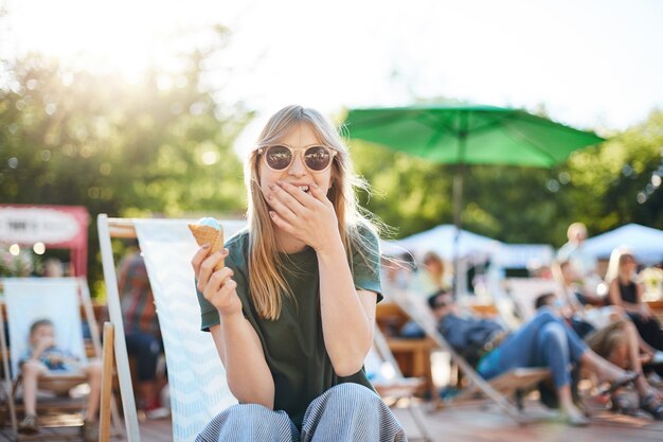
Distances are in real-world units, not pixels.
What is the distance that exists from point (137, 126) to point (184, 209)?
343 centimetres

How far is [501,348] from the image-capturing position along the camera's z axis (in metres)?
5.61

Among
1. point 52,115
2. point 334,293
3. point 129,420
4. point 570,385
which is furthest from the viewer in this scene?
point 52,115

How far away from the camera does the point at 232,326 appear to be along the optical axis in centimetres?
185

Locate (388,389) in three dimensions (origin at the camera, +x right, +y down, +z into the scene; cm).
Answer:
(32, 94, 424)

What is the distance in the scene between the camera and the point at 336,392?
1784 mm

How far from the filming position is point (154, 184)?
59.0 feet

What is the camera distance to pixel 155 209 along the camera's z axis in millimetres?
17766

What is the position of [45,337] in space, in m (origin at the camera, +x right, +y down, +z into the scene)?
(-1.86, 0.76, 4.96)

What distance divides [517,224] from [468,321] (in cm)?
2421

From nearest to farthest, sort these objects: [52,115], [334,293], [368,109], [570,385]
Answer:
[334,293] < [570,385] < [368,109] < [52,115]

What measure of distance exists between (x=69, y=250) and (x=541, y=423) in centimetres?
1243

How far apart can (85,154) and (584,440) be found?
1407 cm

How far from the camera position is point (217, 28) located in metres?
17.2

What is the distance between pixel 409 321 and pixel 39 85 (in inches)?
170

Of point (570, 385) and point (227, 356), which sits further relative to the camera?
point (570, 385)

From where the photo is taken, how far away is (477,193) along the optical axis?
30.1 meters

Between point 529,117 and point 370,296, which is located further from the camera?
point 529,117

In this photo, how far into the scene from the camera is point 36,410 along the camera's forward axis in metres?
4.97

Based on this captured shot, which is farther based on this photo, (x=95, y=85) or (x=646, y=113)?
(x=95, y=85)

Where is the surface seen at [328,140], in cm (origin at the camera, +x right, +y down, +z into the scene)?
(-1, -22, 206)

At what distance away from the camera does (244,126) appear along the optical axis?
18.5 metres

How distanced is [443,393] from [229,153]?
13.7 m
